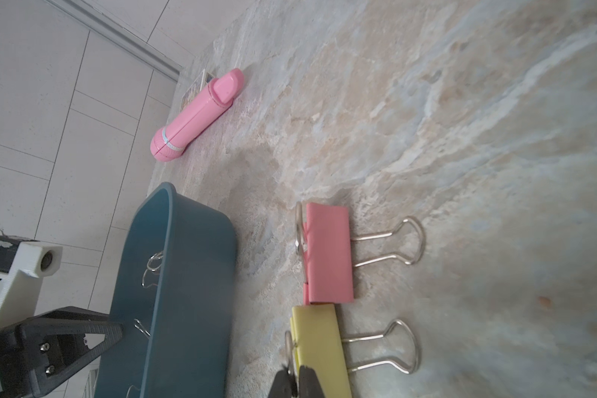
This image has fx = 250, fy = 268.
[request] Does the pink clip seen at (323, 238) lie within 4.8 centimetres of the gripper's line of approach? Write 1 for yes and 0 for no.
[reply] 1
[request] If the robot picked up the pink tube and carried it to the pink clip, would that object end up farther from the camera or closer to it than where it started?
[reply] closer
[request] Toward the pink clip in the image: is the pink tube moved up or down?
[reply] down
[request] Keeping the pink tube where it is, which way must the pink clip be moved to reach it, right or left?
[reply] left
